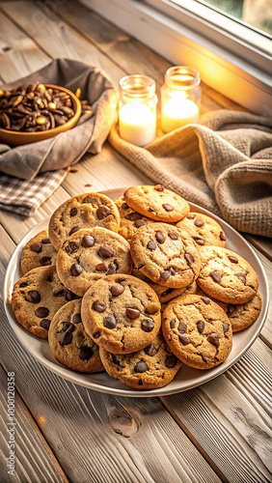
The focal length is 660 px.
What's the z-distance of the white platter from the camera (centimeters)? Digits only.
Answer:
63.7
Find the distance between the glass jar candle seen at x=137, y=109 and the chocolate chip cookie seen at x=143, y=365. In centimeters, please. Digits only.
Answer:
49.5
From where the camera is, is the stack of chocolate chip cookies the more distant one compared to the candle wax seen at x=137, y=124? (yes/no)
Answer:
No.
Now find how far the white platter seen at x=104, y=379 is from the stack of chocolate chip cookies seen at x=135, y=287. In centimeters, please. Digits only.
Answer:
9.7
Let me know the depth of the chocolate chip cookie seen at x=143, y=365. In centimeters, please. Digits only.
Answer:
63.3
How far does the spot at pixel x=246, y=24 lie from the point of view of this shot (centimeters)? Digits only.
Answer:
104.4
Estimate, in the real 3D scene, the distance from the spot at pixel x=51, y=295 to the candle wax seen at x=137, y=124. In centimeters, please. Digits only.
Answer:
38.1
